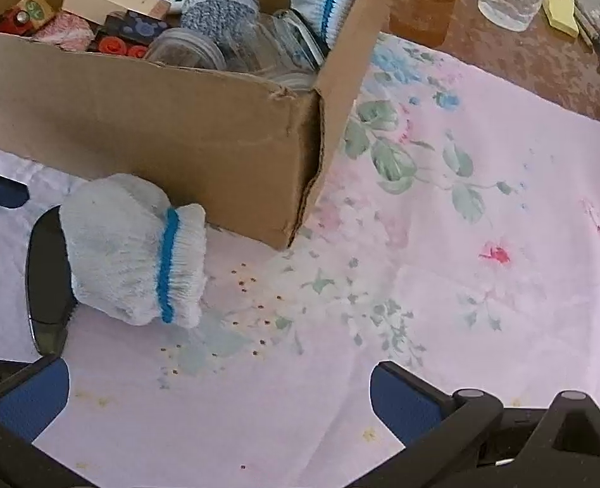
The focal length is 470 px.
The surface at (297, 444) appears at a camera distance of 191 millimeters.
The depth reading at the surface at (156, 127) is 191 millimeters.
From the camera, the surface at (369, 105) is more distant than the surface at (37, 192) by 67 millimeters.
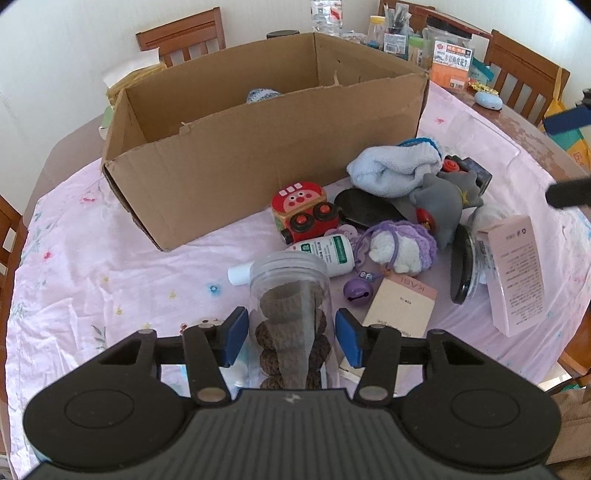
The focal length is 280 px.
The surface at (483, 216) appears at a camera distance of 186 millimeters.
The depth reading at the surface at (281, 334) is 117 millimeters.
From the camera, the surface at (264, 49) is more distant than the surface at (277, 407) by 253 millimeters.
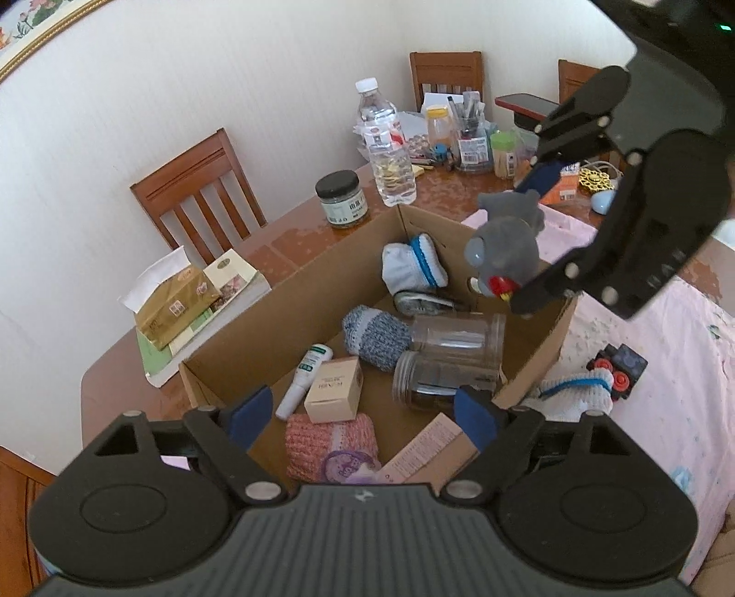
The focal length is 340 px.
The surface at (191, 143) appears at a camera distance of 983 millimeters.
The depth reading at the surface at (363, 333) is 339 millimeters.
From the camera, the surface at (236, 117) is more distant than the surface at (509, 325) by 698 millimeters.
